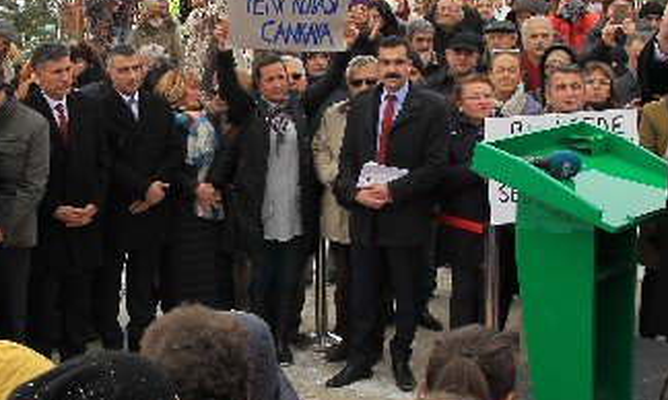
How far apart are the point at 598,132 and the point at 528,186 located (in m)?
0.67

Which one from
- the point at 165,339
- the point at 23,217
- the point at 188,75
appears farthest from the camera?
the point at 188,75

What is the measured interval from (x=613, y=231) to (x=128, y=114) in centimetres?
411

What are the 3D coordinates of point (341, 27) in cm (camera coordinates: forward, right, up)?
(823, 5, 111)

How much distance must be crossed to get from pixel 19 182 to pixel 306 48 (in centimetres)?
208

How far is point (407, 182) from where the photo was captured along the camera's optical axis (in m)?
7.25

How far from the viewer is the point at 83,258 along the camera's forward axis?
7.63 meters

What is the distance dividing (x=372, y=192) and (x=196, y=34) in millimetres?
6943

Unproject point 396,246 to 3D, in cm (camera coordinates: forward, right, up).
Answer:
(738, 36, -26)

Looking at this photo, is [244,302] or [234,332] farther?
[244,302]

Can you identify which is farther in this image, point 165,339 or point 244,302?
point 244,302

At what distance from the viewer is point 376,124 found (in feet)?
24.3

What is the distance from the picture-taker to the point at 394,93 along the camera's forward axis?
741cm

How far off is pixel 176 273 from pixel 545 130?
3.75 meters

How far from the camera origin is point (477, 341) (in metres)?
3.91

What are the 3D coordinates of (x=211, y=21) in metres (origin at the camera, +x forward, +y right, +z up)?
(13.09, -1.26, 1.84)

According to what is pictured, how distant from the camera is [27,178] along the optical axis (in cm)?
718

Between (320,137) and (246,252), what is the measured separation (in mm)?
838

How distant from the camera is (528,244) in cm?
459

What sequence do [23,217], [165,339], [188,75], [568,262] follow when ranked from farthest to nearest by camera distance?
[188,75] > [23,217] > [568,262] > [165,339]

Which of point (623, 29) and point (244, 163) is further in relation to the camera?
point (623, 29)

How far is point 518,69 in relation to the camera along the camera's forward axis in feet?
27.8

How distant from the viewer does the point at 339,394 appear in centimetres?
732
